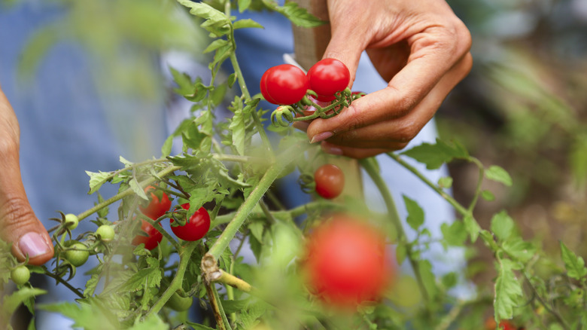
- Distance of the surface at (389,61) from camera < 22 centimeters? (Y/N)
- N
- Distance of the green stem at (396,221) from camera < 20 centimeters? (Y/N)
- N
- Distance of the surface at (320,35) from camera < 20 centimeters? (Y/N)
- N
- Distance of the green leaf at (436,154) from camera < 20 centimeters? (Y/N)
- N
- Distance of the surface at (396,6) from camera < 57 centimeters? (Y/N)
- Y
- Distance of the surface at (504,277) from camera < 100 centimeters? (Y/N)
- Y
